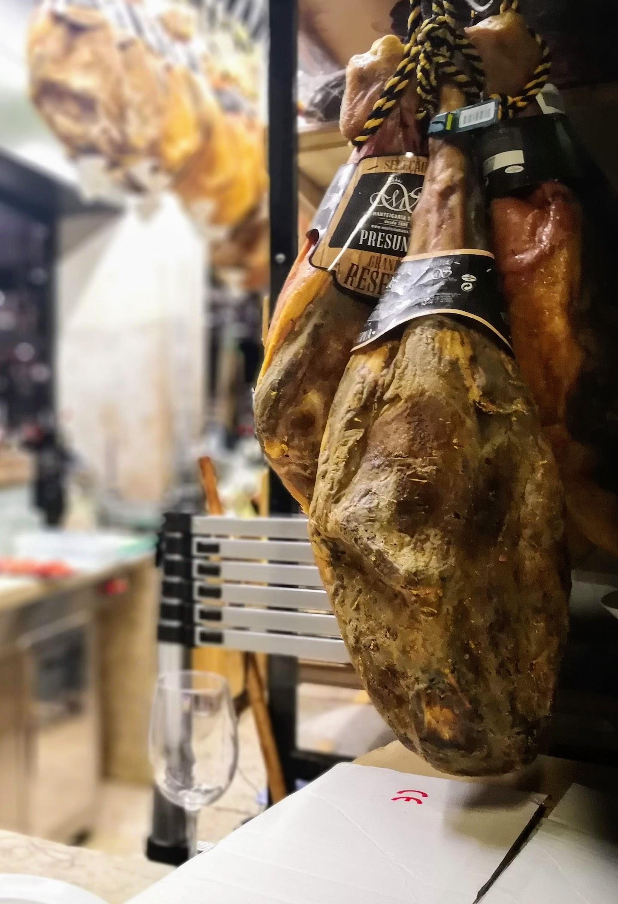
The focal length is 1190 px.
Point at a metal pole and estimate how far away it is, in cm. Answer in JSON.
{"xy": [163, 810], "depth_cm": 212.7}
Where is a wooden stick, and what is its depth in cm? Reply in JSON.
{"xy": [250, 664], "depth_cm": 212.1}
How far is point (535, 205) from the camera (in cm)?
159.6
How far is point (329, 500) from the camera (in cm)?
153.0
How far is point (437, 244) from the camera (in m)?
1.562
